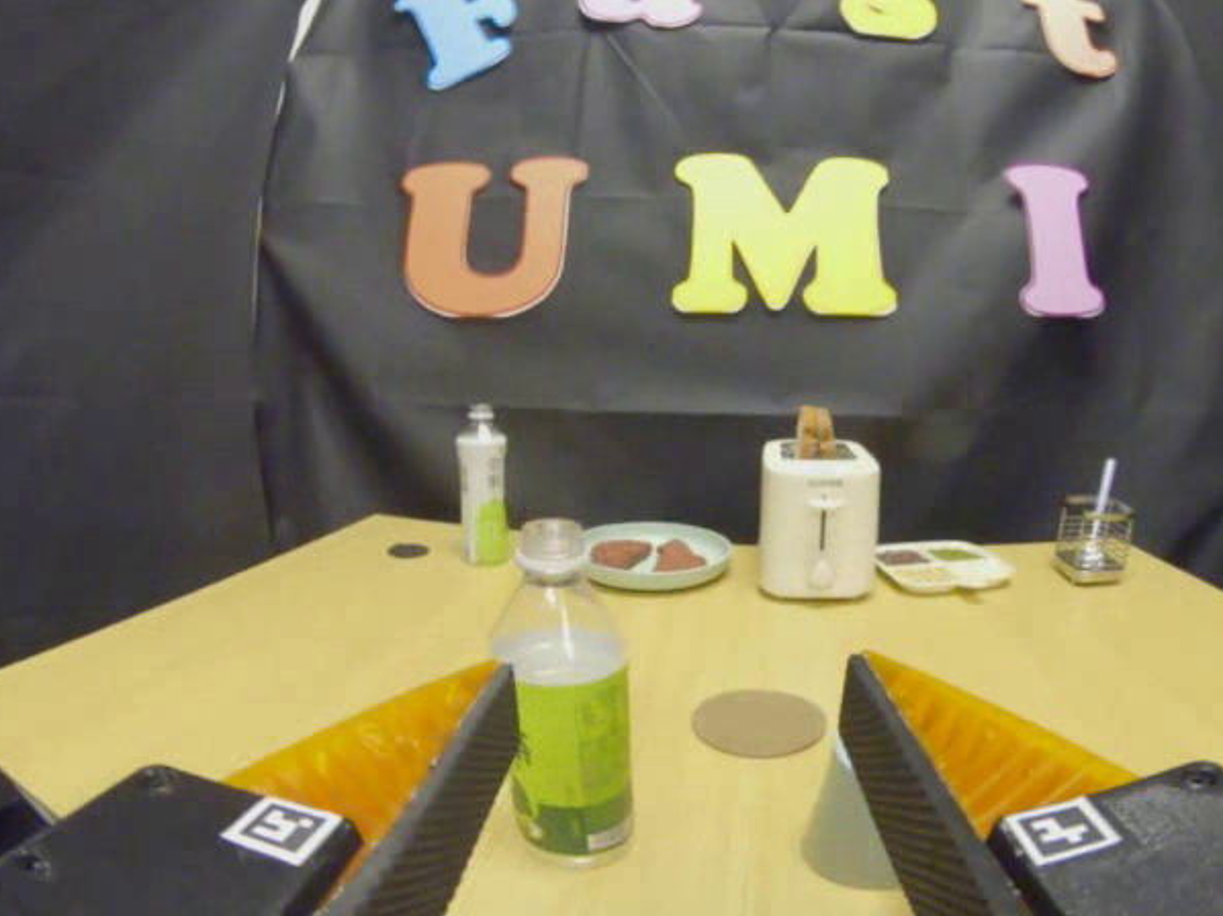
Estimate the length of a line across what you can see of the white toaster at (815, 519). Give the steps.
Actual size ≈ 12.7 cm
Endpoints: (761, 519), (878, 519)
Size in the image = 878 − 761 = 117 px
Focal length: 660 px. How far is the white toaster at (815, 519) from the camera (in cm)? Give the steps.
Distance = focal length × actual size / size in the image = 660 × 12.7 / 117 = 71.6 cm
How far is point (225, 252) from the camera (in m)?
0.887
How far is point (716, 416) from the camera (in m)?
1.020
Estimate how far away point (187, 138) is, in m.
0.753
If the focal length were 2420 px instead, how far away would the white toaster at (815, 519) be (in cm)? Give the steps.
Distance = focal length × actual size / size in the image = 2420 × 12.7 / 117 = 262.7 cm
